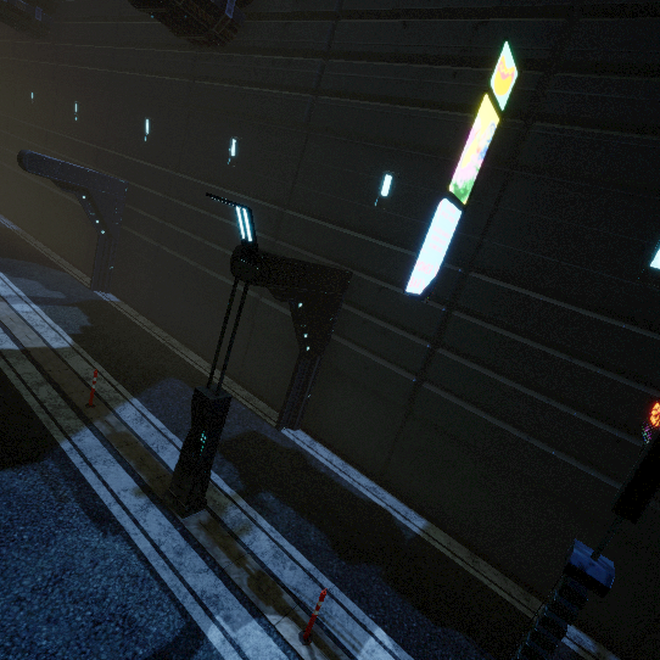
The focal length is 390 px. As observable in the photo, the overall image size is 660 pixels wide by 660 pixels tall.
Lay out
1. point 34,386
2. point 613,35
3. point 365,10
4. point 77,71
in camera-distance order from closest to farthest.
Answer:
1. point 613,35
2. point 34,386
3. point 365,10
4. point 77,71

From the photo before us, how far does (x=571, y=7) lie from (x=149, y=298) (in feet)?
52.3

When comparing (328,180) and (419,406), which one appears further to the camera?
(328,180)

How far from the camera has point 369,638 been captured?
5.95 metres

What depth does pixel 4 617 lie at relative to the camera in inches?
188

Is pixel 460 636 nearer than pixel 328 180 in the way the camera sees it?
Yes

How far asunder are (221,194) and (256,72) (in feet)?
12.5

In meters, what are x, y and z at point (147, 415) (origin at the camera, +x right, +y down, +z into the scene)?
(-4.62, 2.21, 9.87)

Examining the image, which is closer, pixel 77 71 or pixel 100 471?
pixel 100 471

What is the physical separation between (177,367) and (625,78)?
13335 mm

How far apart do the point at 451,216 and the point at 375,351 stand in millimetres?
3763

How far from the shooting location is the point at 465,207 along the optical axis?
8.63 meters

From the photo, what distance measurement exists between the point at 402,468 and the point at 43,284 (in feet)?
52.9

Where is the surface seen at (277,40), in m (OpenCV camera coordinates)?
(-1.57, -8.59, 12.16)

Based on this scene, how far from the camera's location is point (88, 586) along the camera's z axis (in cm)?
543

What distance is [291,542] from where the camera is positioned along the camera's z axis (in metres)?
7.36

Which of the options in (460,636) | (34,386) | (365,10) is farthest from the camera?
(365,10)

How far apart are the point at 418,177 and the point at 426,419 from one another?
19.5 feet

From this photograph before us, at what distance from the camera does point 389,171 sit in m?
10.2

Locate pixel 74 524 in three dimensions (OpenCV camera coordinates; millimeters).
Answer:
(-4189, 3207, 6315)

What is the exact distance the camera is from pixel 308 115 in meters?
11.6

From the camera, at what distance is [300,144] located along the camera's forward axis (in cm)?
1192

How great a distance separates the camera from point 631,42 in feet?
23.7
